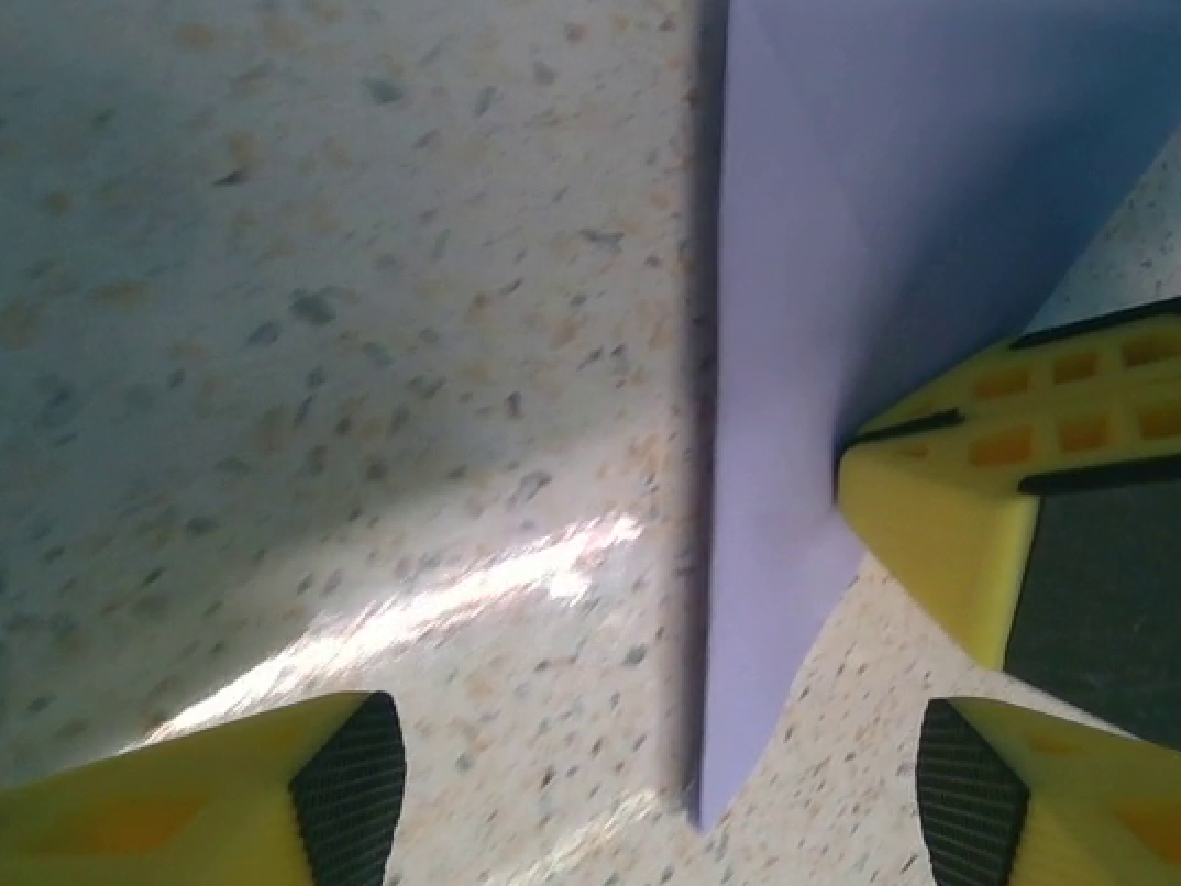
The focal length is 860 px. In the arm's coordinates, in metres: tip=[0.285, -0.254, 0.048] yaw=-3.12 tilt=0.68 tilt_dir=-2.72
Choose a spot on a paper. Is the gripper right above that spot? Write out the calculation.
Paper: pixel (962, 71)
Spot straight below the gripper: (503, 615)
Error right in the picture ≈ 0.089 m
Error up in the picture ≈ 0.080 m
Picture right, in the arm's axes = (cos(yaw), sin(yaw)) = (cos(-3.12), sin(-3.12)) = (-1.000, -0.022)
Picture up, in the arm's axes = (-sin(yaw), cos(yaw)) = (0.022, -1.000)
Move = error right × picture right + error up × picture up = 0.089 × (-1.000, -0.022) + 0.080 × (0.022, -1.000) = (-0.087, -0.082) m
Goal = tip + move = (0.285, -0.254) + (-0.087, -0.082) = (0.198, -0.336) m
Distance to move = √((-0.087)² + (-0.082)²) = 0.120 m
Lined up (within 0.02 m)? 0.120 ≥ 0.02, so no
